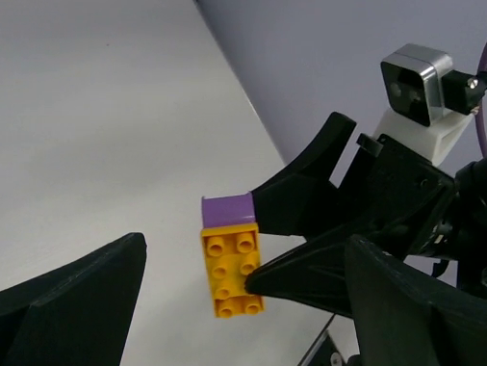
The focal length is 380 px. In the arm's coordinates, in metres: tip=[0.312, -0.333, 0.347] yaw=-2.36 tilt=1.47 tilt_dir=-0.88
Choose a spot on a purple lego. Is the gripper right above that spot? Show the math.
Purple lego: at (228, 211)
Where the gripper would land: (17, 346)
Offset right in the picture ≈ 0.032 m
Offset up in the picture ≈ 0.047 m
Picture right, in the arm's axes = (cos(yaw), sin(yaw)) = (cos(-2.36), sin(-2.36)) = (-0.710, -0.704)
Picture up, in the arm's axes = (-sin(yaw), cos(yaw)) = (0.704, -0.710)
Move = offset right * picture right + offset up * picture up = 0.032 * (-0.710, -0.704) + 0.047 * (0.704, -0.710) = (0.010, -0.056) m
Goal = tip + move = (0.312, -0.333) + (0.010, -0.056) = (0.322, -0.389) m
Distance to move = sqrt(0.010^2 + (-0.056)^2) = 0.057 m
Lined up (within 0.02 m)? 0.057 >= 0.02, so no
